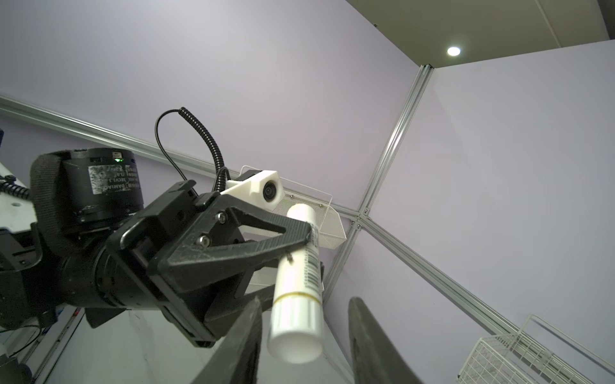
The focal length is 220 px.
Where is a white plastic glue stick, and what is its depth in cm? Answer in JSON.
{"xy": [295, 331], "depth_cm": 8.9}
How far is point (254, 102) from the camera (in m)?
0.59
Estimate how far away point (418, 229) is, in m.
0.65
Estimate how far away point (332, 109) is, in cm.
68.1
